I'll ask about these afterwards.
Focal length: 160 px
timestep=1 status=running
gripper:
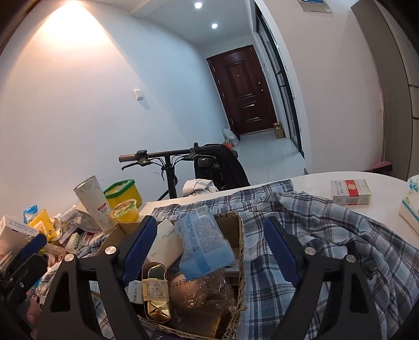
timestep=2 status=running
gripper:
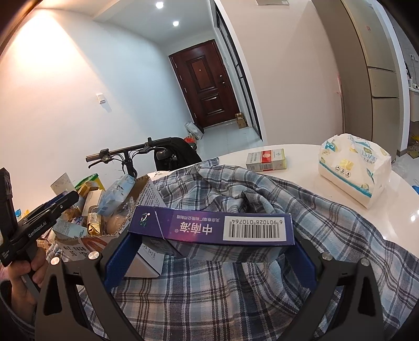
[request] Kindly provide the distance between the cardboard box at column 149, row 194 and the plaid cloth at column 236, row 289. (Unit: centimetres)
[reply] about 17.7 cm
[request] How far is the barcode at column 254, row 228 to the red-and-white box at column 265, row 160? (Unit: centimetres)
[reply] about 26.9 cm
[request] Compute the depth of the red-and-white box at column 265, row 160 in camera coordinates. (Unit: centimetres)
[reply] about 32.5 cm
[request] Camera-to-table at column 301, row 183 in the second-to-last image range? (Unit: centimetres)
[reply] about 33.2 cm
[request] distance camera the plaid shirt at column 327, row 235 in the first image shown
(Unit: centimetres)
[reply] about 17.0 cm
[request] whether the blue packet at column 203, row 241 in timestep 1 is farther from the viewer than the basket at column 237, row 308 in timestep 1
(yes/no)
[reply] yes
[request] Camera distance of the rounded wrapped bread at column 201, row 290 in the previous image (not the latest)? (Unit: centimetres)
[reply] about 10.9 cm
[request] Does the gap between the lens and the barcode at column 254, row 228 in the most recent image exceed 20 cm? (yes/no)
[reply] no
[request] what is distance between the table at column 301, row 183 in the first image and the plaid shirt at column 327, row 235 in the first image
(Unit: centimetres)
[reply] about 18.2 cm
